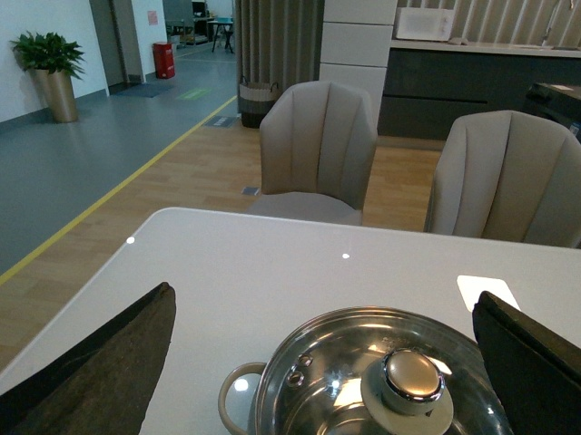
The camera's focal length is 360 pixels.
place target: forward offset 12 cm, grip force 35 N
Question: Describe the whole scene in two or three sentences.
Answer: A shiny metal pot with a lid sits on a white table, with dark gripper fingers at the left and right edges of the view. Behind the table are padded chairs, dark and white cabinets, and a white microwave-like appliance on a counter. To the left, a yellow line runs along the floor towards a potted plant and a red box near the wall.

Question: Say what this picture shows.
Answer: It shows a lidded metal pot on a white table between two dark gripper fingers, in a room with padded chairs and a kitchen counter.

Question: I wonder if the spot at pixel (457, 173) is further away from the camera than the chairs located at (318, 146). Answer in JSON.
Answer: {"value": false}

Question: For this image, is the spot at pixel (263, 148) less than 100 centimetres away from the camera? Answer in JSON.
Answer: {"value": false}

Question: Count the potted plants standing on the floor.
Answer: There is one potted plant.

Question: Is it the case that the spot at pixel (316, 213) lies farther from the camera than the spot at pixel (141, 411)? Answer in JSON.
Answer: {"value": true}

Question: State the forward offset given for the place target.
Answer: The forward offset is 12 cm.

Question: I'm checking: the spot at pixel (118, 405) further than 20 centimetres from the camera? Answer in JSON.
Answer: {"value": false}

